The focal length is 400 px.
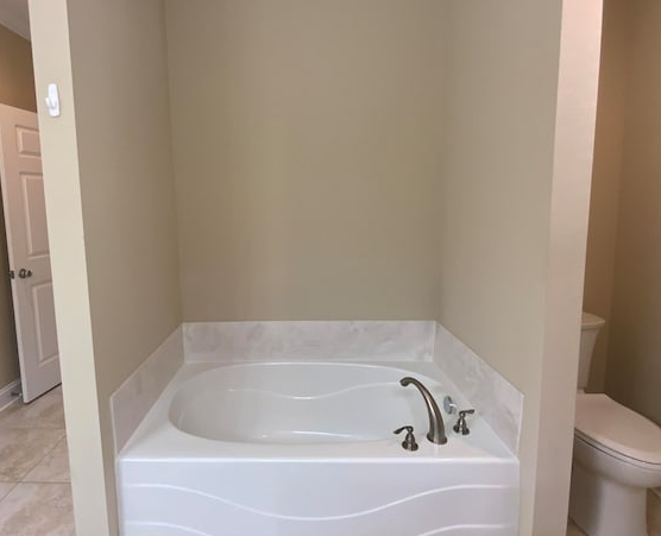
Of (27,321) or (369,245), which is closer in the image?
(369,245)

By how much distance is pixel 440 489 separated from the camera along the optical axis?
1.38 meters

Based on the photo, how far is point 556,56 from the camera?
3.73 feet

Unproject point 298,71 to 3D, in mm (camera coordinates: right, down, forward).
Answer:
(-157, -981, 2008)

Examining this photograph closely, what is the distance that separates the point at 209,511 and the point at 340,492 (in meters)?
0.45

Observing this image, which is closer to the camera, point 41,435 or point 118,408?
point 118,408

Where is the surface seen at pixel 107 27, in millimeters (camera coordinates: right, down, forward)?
(-772, -832, 1388)

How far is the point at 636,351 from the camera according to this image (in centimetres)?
204

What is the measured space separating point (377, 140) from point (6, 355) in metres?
2.80

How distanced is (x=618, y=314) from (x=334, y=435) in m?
1.63

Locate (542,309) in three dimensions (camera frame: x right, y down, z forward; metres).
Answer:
(0.64, 0.13, 1.23)

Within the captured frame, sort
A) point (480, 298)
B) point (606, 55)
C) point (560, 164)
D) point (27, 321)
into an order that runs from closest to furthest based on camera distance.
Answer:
point (560, 164) → point (480, 298) → point (606, 55) → point (27, 321)

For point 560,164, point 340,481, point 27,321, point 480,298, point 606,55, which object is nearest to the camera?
point 560,164

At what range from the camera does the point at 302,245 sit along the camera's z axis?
2133 mm

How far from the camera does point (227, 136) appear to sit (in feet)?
6.75

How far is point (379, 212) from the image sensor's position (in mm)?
2106

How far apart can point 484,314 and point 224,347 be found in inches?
53.7

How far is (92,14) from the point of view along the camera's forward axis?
1288mm

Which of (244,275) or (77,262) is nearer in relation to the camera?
(77,262)

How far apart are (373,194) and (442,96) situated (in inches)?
23.3

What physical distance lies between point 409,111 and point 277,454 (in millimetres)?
1674

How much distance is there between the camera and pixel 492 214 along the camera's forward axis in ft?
5.05

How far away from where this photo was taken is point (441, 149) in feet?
6.76
